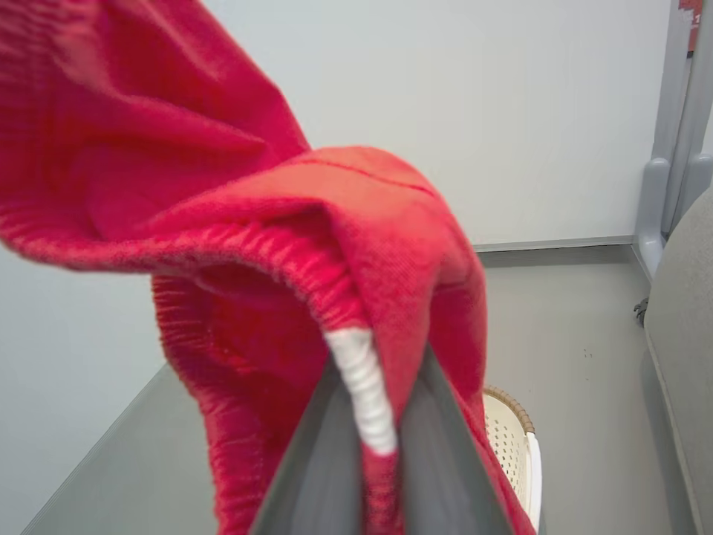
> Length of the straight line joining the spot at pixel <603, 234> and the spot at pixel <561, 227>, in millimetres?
81 millimetres.
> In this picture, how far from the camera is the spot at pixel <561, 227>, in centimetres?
73.1 centimetres.
